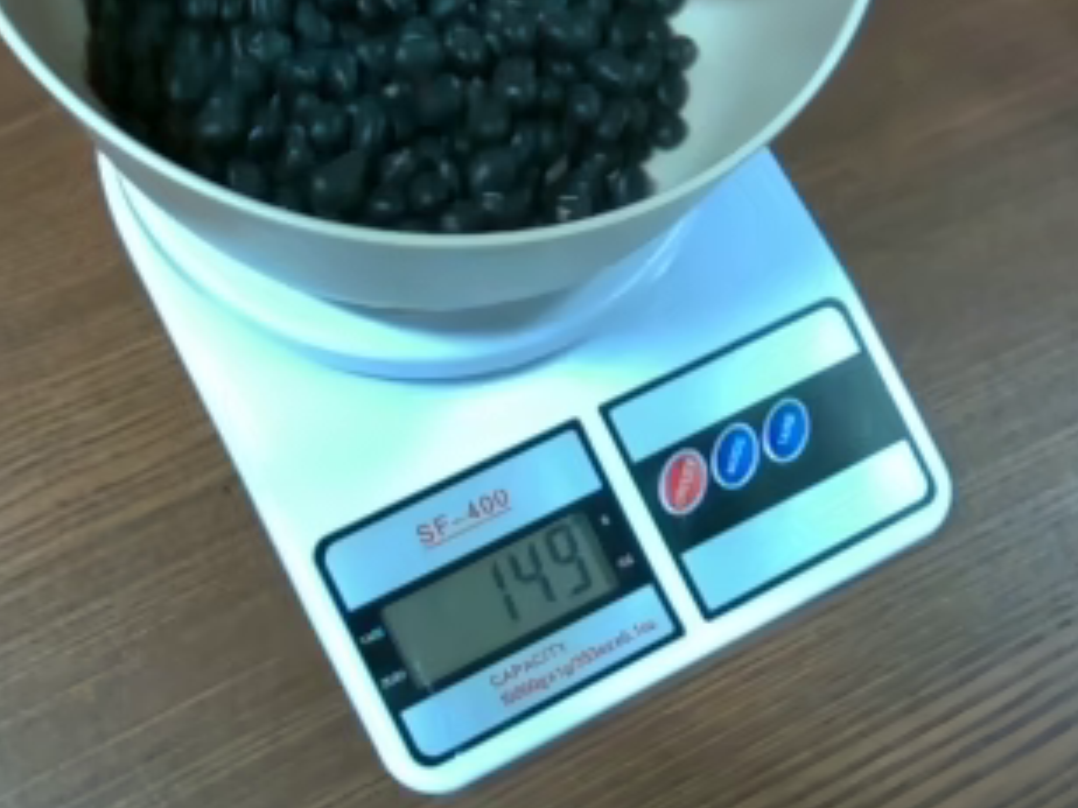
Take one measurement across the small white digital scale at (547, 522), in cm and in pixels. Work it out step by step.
Physical span ≈ 15.0 cm
Edges: (250, 490), (807, 212)
Span in pixels = √((807 − 250)² + (490 − 212)²) = 623 px
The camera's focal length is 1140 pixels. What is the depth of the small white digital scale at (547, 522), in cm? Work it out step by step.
Distance from the camera = focal length × physical span ÷ span in pixels = 1140 × 15.0 ÷ 623 = 27.4 cm
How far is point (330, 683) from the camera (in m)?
0.26
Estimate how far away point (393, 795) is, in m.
0.26
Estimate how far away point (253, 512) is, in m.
0.27
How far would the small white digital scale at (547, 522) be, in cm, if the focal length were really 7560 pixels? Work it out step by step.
Distance from the camera = focal length × physical span ÷ span in pixels = 7560 × 15.0 ÷ 623 = 182.0 cm
